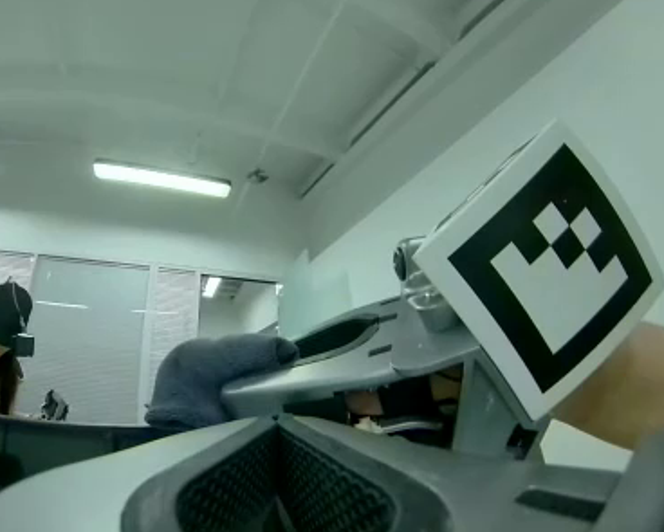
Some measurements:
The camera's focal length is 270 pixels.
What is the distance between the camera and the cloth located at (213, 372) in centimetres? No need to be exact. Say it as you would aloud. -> Thirteen centimetres
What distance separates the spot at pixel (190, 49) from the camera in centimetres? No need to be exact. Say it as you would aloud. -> One hundred sixty-seven centimetres
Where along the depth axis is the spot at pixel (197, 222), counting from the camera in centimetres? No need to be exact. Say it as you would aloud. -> Two hundred seventy-eight centimetres
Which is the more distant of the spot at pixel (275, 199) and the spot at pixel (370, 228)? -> The spot at pixel (275, 199)
